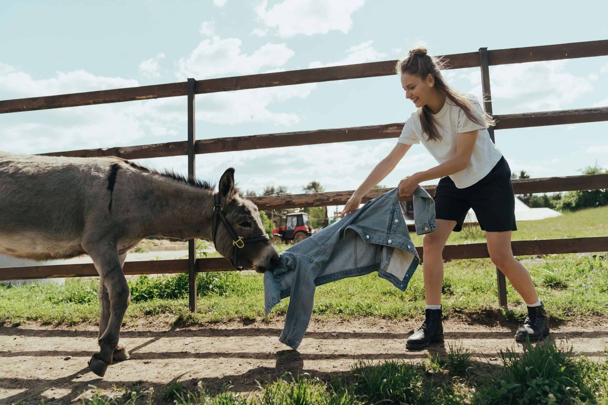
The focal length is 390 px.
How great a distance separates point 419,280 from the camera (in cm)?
579

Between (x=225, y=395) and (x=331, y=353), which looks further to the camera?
(x=331, y=353)

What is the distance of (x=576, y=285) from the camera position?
5.03m

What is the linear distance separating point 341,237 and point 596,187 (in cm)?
307

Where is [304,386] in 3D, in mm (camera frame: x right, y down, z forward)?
(3, 1035, 2203)

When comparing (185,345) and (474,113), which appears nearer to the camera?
(474,113)

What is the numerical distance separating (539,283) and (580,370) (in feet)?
10.9

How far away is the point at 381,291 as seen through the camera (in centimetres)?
527

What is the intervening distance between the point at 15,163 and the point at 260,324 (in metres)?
2.92

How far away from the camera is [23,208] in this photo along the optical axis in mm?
3488

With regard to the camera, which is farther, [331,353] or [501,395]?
[331,353]

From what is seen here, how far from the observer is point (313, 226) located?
5078cm

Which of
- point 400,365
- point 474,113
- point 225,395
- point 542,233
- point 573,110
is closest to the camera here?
point 225,395

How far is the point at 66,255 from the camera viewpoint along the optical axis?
364 cm

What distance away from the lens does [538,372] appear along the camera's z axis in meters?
2.27

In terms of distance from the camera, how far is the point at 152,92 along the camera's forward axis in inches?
205

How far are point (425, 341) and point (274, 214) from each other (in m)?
35.2

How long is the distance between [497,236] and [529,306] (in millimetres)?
738

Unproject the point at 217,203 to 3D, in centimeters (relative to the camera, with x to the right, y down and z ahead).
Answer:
(-81, 1, 367)

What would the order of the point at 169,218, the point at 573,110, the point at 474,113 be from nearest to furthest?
the point at 474,113
the point at 169,218
the point at 573,110

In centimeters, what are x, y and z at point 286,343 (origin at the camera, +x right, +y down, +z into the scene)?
(-14, 115, 321)

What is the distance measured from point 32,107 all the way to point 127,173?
3.04 meters

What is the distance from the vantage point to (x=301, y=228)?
25.8 m
